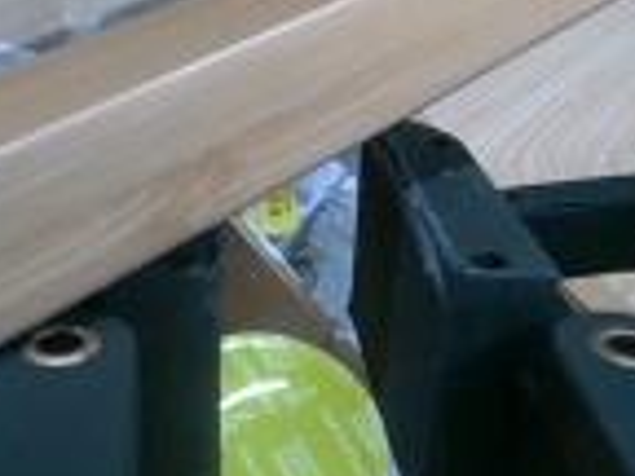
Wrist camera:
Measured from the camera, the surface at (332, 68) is 8.5 centimeters away.
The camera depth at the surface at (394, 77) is 9.0 centimeters.
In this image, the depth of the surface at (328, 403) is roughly 22.3 centimeters.
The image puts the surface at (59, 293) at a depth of 7.3 centimeters.
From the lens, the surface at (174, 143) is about 7.6 centimeters away.
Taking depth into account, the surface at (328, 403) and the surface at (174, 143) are 15.4 centimeters apart.
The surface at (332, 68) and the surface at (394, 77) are 0.8 centimeters apart.
